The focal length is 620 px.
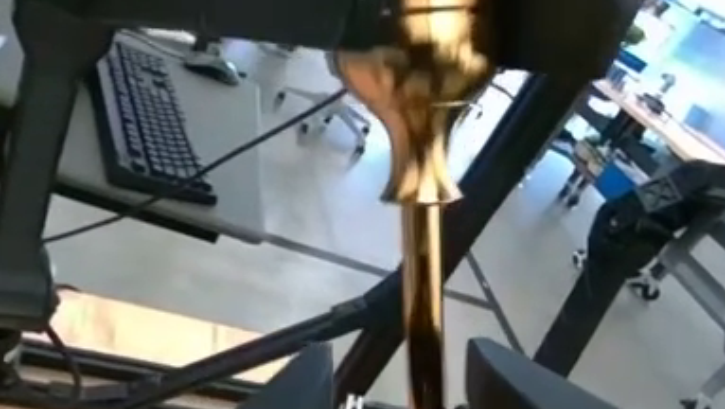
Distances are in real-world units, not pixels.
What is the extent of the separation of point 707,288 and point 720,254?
0.818 feet

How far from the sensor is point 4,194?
19.41 inches

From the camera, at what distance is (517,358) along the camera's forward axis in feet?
0.31

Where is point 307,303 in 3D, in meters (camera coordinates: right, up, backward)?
(-0.220, -0.395, -2.399)

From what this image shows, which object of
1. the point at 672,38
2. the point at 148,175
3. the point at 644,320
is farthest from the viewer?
the point at 672,38

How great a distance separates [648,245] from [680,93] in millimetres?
4795

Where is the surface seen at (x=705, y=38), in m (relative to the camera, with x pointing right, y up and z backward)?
(2.599, 1.250, -4.852)

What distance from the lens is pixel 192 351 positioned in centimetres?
72.7

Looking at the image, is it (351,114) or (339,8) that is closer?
(339,8)

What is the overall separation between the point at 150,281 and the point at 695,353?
126.14 inches

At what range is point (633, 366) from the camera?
319.0cm

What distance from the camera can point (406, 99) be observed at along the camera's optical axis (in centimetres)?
8.3

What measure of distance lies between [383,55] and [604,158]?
15.510 ft

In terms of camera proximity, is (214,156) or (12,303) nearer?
(12,303)

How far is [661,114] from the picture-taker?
4483 mm

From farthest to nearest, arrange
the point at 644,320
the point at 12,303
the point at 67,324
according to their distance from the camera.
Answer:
the point at 644,320 → the point at 67,324 → the point at 12,303

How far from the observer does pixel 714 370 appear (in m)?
3.55

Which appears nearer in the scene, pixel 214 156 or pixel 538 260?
pixel 214 156

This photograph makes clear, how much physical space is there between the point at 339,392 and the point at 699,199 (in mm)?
444

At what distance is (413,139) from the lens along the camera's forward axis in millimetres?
84

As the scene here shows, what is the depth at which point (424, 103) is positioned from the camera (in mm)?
84

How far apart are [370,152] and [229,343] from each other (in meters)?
3.33

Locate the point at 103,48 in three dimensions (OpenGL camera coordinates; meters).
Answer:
(-0.205, 0.123, -0.484)
